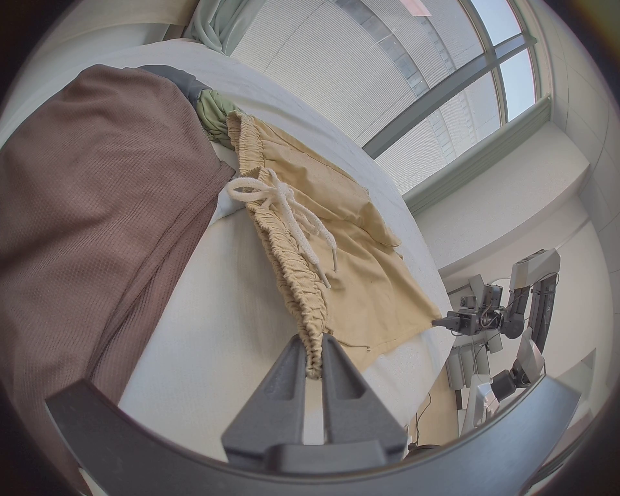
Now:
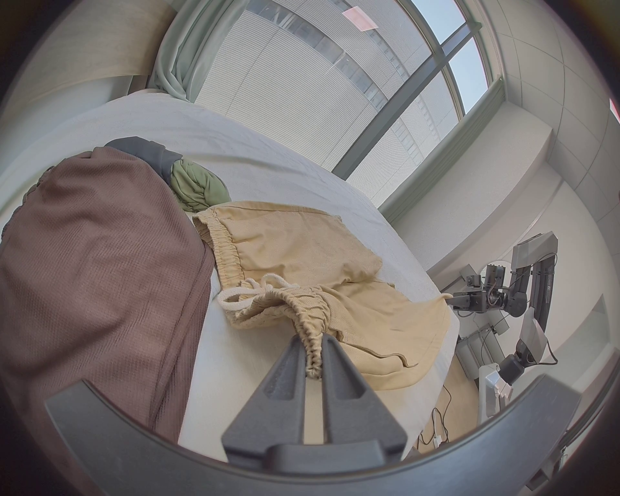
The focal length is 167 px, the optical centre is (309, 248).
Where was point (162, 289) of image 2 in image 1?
[161, 190]
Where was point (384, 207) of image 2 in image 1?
[407, 197]
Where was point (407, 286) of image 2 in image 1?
[418, 274]
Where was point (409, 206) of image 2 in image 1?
[432, 202]
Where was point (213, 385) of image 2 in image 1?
[191, 315]
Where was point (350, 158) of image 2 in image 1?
[382, 138]
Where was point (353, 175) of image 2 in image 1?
[381, 157]
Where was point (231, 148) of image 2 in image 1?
[262, 98]
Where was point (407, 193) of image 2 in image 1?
[433, 188]
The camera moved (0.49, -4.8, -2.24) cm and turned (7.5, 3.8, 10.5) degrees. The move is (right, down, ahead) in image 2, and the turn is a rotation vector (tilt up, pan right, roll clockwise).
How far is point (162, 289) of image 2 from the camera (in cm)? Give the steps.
In image 1: (161, 190)
Lens distortion: too large to triangulate
Estimated depth ≈ 11.9 cm
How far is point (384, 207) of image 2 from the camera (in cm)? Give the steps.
In image 1: (407, 197)
Lens distortion: too large to triangulate
Estimated depth ≈ 178.0 cm
